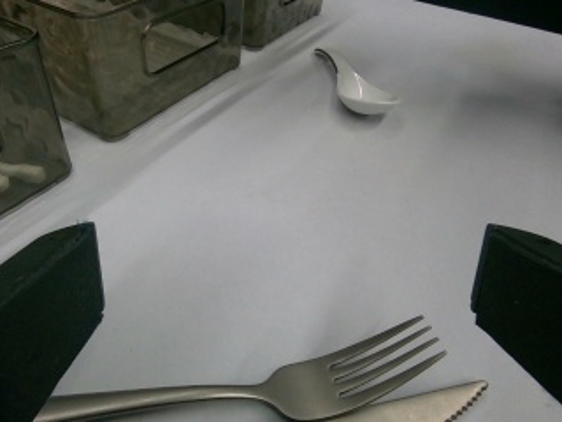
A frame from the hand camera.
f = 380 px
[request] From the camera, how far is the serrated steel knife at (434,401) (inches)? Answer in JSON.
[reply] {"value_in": 5.9}
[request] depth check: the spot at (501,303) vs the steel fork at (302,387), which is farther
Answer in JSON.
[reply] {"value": "steel fork at (302,387)"}
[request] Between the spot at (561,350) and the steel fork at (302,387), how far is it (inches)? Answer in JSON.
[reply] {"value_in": 3.7}
